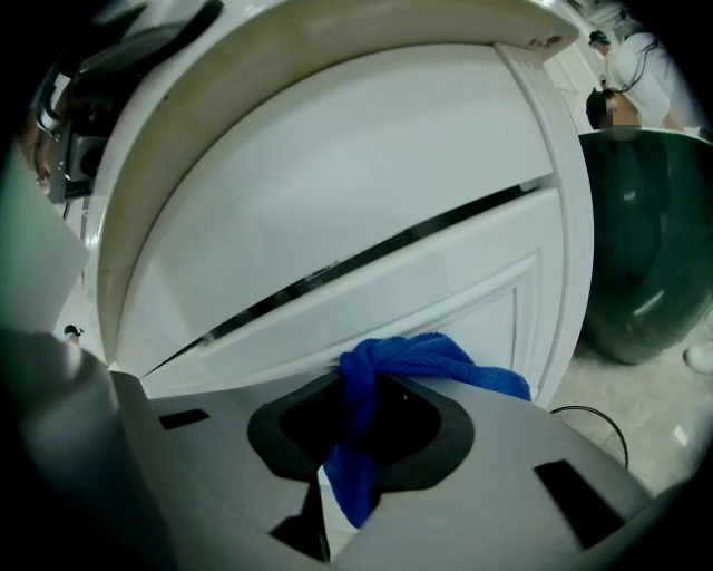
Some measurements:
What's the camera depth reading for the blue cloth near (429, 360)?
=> 9.7 cm.
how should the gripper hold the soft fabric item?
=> pinch a bunched part firmly
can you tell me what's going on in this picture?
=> a gripper with a blue cloth at its jaws is right up against a white panelled piece of furniture, with a dark green rounded object and people in the background.
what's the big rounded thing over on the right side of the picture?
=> a shiny dark green rounded container
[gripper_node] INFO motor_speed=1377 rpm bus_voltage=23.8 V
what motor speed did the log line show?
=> the log shows a motor speed of 1377 rpm.
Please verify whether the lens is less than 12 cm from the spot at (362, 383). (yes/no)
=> yes
